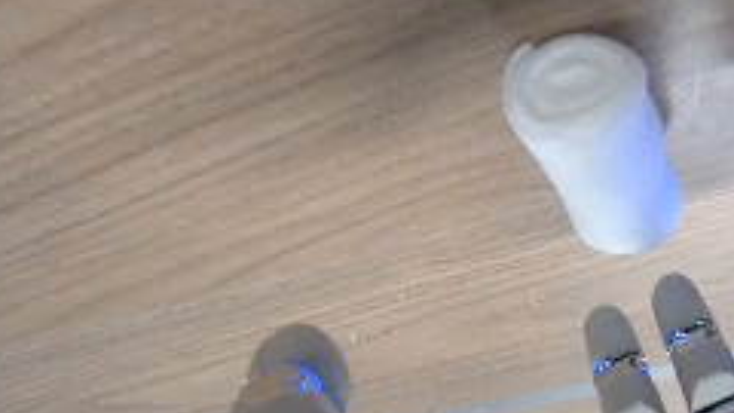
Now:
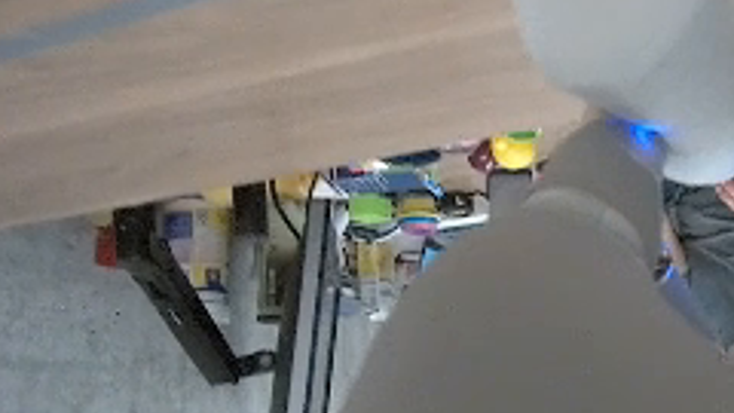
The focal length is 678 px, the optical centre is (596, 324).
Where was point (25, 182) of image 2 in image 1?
out of view
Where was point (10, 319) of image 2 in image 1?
out of view
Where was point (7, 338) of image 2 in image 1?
out of view
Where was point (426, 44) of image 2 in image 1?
out of view
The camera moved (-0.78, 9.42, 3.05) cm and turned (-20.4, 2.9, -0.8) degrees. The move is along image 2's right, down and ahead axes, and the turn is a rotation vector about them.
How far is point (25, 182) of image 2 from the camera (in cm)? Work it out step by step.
In image 1: out of view, so can't triangulate
Estimated depth ≈ 63.3 cm
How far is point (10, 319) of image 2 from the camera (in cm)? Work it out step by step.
In image 1: out of view, so can't triangulate
Estimated depth ≈ 100.5 cm
